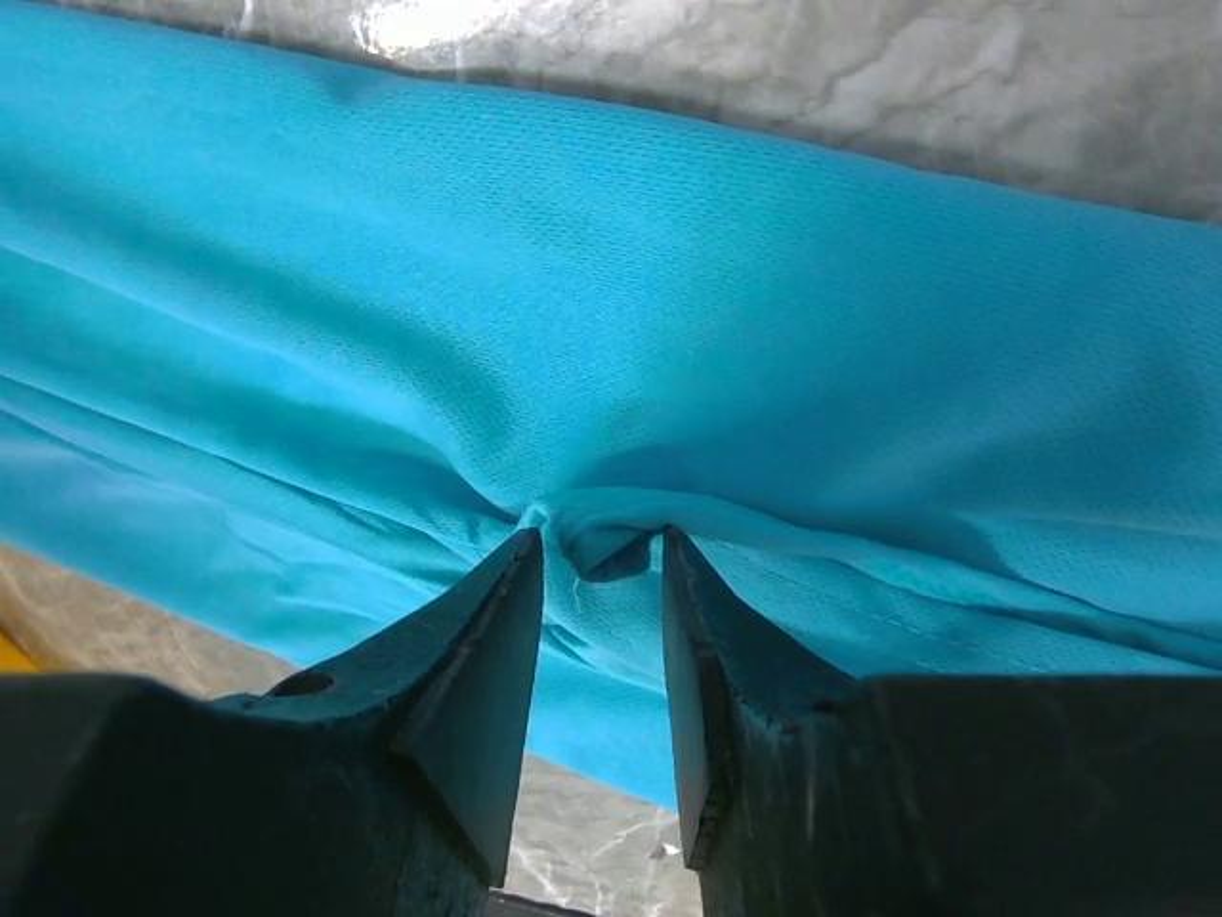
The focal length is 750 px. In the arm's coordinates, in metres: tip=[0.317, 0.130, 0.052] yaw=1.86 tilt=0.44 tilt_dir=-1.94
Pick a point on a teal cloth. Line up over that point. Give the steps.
Teal cloth: pixel (350, 323)
Spot straight below the gripper: (652, 461)
Offset right in the image: about -0.079 m
Offset up in the image: about 0.022 m
Image right, in the arm's axes = (cos(yaw), sin(yaw)) = (cos(1.86), sin(1.86)) = (-0.285, 0.958)
Image up, in the arm's axes = (-sin(yaw), cos(yaw)) = (-0.958, -0.285)
Move = offset right * image right + offset up * image up = -0.079 * (-0.285, 0.958) + 0.022 * (-0.958, -0.285) = (0.001, -0.082) m
Goal = tip + move = (0.317, 0.130) + (0.001, -0.082) = (0.318, 0.048) m
Distance to move = sqrt(0.001^2 + (-0.082)^2) = 0.082 m
Lined up before the move (within 0.02 m)? 0.082 >= 0.02, so no
